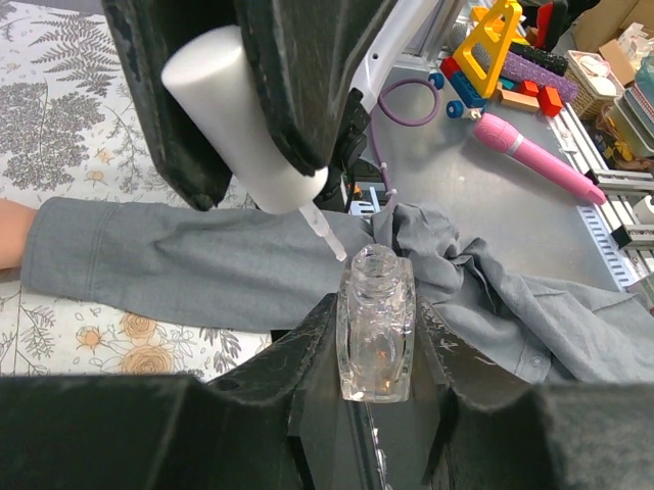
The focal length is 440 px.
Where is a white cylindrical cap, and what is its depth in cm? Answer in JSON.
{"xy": [206, 79], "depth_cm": 6.4}
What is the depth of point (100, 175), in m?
0.46
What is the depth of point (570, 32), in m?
2.88
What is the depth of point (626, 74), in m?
2.49
